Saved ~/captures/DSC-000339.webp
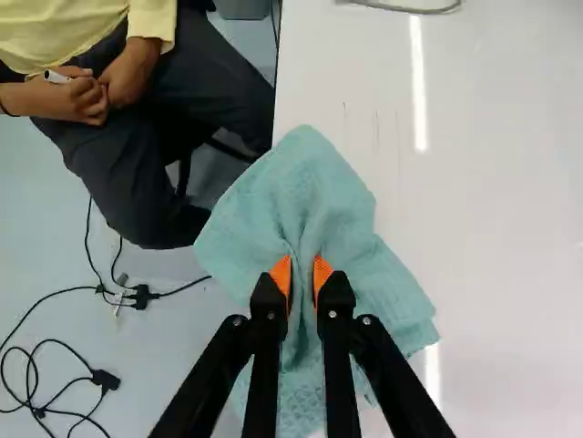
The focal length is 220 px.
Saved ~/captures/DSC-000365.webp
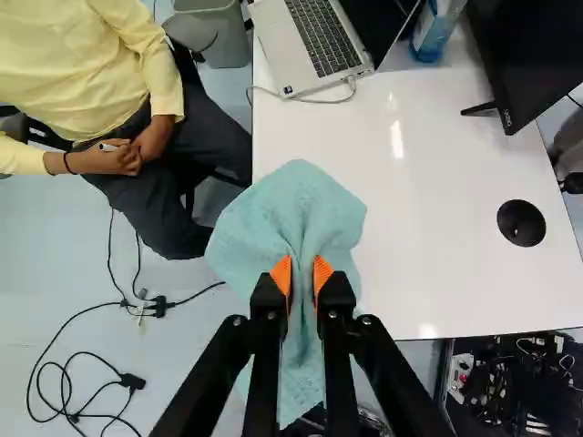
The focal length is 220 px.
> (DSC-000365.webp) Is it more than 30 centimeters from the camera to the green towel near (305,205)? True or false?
False
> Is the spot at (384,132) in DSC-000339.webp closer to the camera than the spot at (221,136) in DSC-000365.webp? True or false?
True
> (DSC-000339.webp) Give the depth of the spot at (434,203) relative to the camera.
22.1 centimeters
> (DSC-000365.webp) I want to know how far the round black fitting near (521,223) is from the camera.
38.9 centimeters
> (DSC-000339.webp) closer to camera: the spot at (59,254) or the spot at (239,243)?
The spot at (239,243)
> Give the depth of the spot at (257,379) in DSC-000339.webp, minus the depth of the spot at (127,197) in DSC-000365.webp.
-55.3 centimeters
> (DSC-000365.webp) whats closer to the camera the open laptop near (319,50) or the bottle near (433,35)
The bottle
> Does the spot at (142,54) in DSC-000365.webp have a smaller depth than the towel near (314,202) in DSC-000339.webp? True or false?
False
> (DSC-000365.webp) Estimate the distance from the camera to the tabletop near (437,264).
38.0 centimeters
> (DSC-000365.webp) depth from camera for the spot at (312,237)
18.0 centimeters
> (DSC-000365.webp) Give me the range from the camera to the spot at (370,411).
97.8 centimeters
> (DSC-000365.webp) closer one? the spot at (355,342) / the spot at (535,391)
The spot at (355,342)
